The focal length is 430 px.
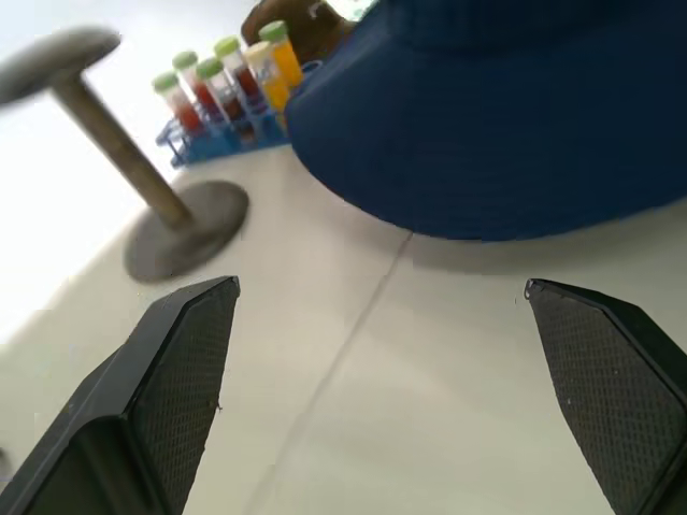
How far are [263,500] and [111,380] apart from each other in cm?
24.5

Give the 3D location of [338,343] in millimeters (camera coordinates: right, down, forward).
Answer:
(-4, 66, 326)

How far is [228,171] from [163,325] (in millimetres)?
562

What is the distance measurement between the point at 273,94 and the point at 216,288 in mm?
487

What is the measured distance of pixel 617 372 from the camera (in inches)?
2.75

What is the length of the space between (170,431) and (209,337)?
20mm

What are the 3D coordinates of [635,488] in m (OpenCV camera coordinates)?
(0.046, 0.036, 0.065)

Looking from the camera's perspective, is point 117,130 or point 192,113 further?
point 192,113

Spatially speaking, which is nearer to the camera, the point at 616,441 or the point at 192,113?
the point at 616,441

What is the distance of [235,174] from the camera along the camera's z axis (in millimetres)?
587

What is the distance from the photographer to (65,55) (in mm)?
326

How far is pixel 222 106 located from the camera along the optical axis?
55.5 cm

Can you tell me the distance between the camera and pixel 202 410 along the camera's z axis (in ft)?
0.252

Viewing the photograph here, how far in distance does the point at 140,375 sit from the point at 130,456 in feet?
0.036

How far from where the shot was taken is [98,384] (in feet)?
0.198

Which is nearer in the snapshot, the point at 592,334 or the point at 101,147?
the point at 592,334

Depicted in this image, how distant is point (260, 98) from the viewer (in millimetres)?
550

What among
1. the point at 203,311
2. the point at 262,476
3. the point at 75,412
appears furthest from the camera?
the point at 262,476

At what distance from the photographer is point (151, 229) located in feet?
1.770

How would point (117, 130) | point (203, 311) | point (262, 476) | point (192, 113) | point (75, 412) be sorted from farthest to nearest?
1. point (192, 113)
2. point (117, 130)
3. point (262, 476)
4. point (203, 311)
5. point (75, 412)

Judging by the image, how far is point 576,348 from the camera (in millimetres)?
82

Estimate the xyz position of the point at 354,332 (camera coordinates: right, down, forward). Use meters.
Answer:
(0.008, 0.058, 0.327)

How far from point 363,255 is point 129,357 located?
0.319 m
